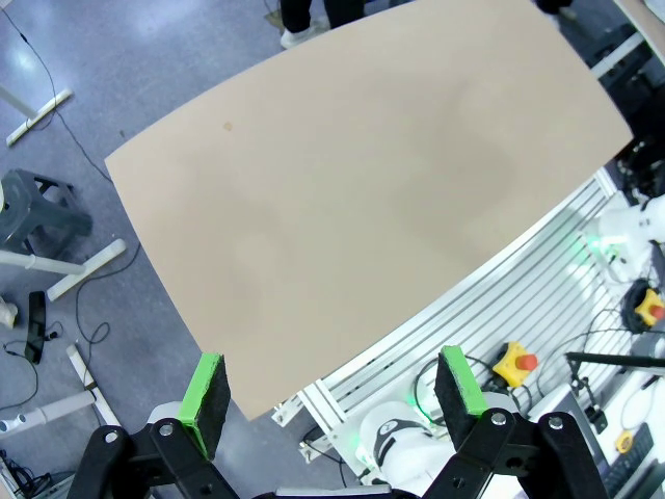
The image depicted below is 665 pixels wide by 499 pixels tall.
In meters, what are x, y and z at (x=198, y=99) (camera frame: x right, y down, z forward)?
(-0.274, -0.323, 0.700)

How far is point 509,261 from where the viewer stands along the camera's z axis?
84.0 cm

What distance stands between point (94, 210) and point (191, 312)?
1.286 metres

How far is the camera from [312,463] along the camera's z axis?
4.792ft

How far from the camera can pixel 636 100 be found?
174.6cm

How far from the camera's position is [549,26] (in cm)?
80.9

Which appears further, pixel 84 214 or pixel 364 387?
pixel 84 214

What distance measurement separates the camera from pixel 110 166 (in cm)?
66.8

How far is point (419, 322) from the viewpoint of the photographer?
804 millimetres

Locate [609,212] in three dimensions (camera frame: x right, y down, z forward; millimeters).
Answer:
(771, -120, 843)

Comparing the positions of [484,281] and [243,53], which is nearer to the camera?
[484,281]

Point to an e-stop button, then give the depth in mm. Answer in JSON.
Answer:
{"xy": [521, 362], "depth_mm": 727}

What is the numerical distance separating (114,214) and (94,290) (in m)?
0.363

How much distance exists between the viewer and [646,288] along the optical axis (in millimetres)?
833

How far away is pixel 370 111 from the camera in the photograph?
2.356 feet

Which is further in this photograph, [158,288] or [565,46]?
[158,288]

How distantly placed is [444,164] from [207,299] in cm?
52.1

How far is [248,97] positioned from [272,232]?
0.288m
